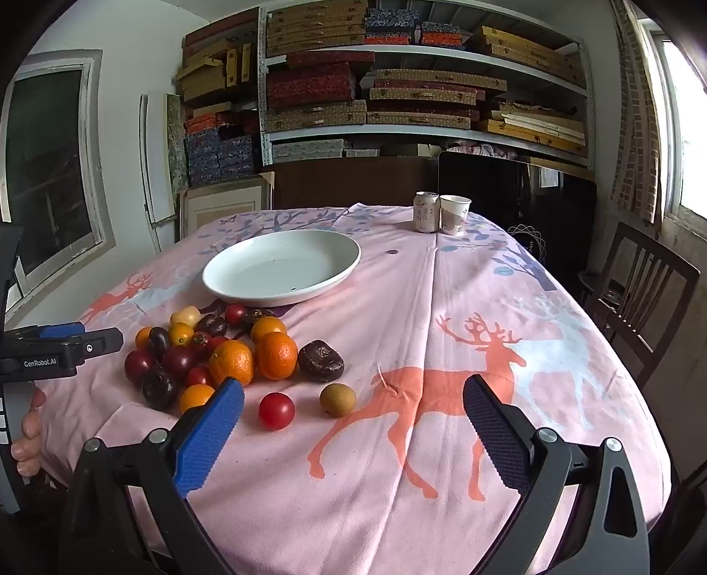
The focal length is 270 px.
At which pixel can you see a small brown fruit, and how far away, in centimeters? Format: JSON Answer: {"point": [338, 399], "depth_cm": 20.1}
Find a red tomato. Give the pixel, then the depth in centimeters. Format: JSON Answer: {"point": [276, 410], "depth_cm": 18.9}
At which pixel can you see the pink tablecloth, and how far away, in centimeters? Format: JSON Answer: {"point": [442, 283], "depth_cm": 39.7}
